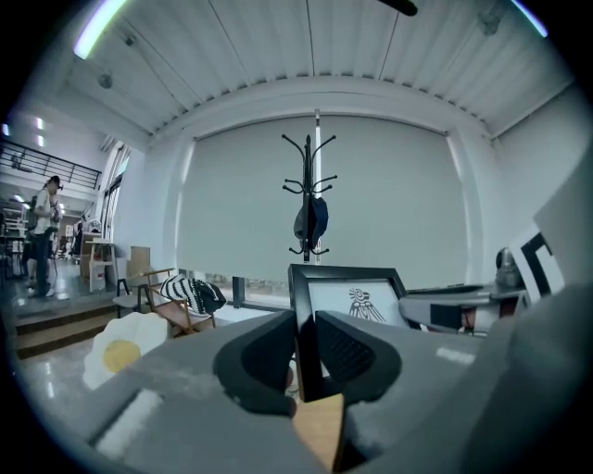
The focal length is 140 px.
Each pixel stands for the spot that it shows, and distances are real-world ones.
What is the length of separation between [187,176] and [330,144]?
5.866 feet

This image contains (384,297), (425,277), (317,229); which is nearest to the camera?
(384,297)

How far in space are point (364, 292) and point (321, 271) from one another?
0.176 ft

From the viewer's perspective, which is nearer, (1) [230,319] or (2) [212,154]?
(1) [230,319]

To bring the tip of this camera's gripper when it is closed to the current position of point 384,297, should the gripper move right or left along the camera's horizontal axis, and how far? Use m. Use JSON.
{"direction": "right", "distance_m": 0.087}

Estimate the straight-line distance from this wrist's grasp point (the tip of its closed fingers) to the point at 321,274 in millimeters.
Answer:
32

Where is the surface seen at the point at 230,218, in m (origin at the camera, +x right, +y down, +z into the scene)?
(-0.702, -0.210, 1.314)

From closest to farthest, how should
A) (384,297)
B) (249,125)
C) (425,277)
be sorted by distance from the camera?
(384,297), (425,277), (249,125)

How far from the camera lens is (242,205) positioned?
4.270 feet

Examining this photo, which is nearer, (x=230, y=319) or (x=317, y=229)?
(x=317, y=229)

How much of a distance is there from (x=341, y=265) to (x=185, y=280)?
4.096ft

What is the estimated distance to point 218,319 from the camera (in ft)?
3.520

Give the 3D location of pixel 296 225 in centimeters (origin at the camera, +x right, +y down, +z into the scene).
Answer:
(-2.2, -8.2, 78.9)

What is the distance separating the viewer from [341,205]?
46.39 inches

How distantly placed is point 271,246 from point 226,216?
0.590m

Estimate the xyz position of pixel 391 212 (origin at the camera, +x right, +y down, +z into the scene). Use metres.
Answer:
(0.821, -0.246, 1.113)

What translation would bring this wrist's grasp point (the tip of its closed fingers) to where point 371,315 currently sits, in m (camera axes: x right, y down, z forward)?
(0.065, 0.024, 0.014)

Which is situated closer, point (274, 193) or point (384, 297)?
point (384, 297)

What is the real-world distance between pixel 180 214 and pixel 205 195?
1.517ft

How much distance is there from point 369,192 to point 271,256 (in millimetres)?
1058

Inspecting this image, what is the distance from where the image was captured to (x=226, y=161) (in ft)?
4.462

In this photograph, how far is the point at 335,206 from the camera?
1.185 m

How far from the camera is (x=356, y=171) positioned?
3.840 feet

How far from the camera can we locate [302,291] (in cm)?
11.9

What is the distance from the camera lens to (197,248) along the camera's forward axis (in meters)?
1.358

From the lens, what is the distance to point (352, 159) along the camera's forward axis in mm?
1179

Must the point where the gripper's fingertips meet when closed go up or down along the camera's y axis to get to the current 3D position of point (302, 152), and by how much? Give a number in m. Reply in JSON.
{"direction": "up", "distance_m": 0.558}
